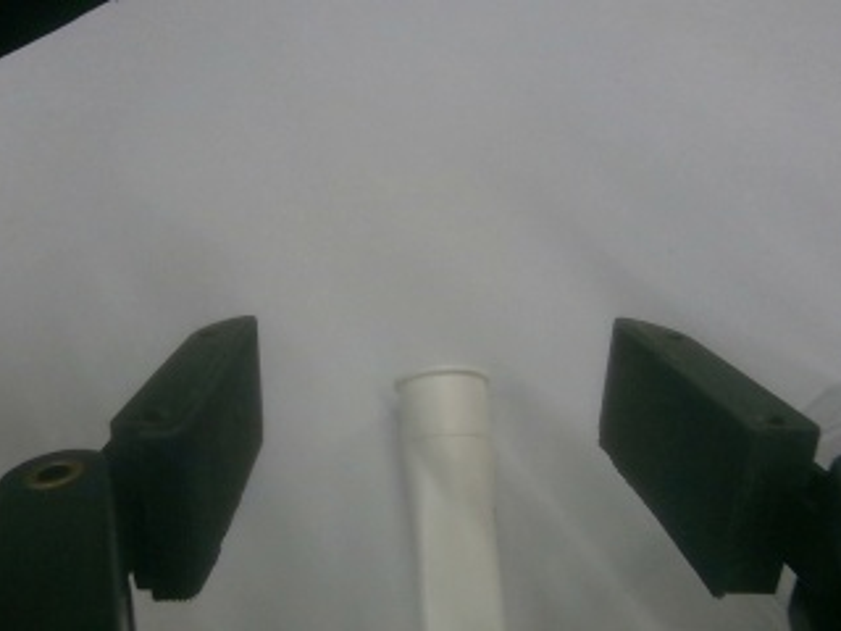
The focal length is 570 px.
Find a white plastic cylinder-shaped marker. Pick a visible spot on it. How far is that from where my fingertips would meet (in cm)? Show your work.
Where the fingertips would meet: at (425, 359), depth ≈ 11.2 cm
White plastic cylinder-shaped marker: at (445, 393), depth ≈ 14.8 cm
Forward = object depth - fingertip depth = 14.8 - 11.2 = 3.6 cm
Right of the fingertips ≈ 0.8 cm
Down from the fingertips ≈ 1.1 cm
Total distance = sqrt(forward^2 + right^2 + down^2) = sqrt(3.6^2 + 0.8^2 + 1.1^2) = 3.8 cm
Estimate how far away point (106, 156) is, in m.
0.23
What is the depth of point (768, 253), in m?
0.18
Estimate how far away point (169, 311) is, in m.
0.20
